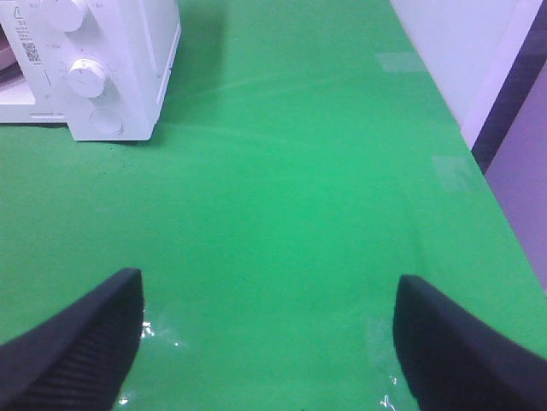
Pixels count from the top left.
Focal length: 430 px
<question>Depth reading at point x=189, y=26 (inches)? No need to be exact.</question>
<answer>29 in</answer>
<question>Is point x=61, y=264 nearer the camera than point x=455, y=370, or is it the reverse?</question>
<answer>point x=455, y=370</answer>
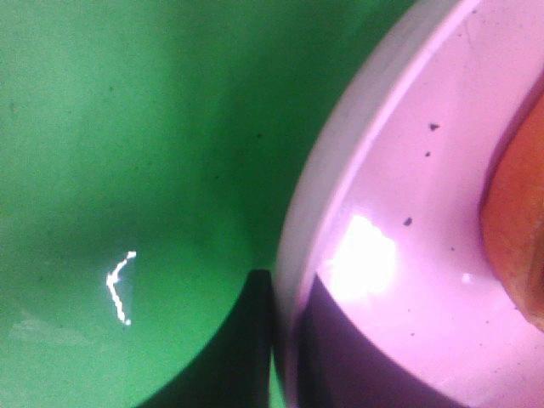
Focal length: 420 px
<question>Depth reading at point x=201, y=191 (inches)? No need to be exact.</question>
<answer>4 in</answer>
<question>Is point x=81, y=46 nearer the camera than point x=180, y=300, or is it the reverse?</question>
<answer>point x=81, y=46</answer>
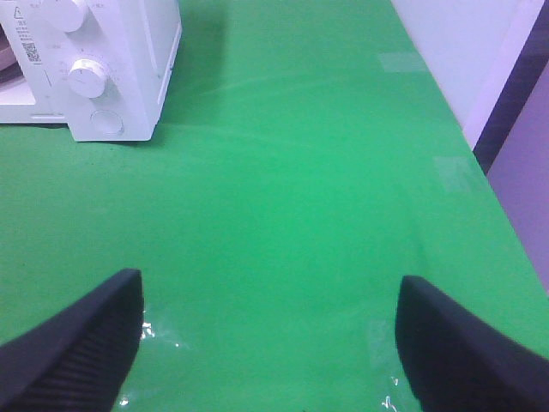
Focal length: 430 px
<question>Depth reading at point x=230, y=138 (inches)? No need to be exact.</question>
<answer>21 in</answer>
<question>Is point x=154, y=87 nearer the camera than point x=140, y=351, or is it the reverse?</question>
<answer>point x=140, y=351</answer>
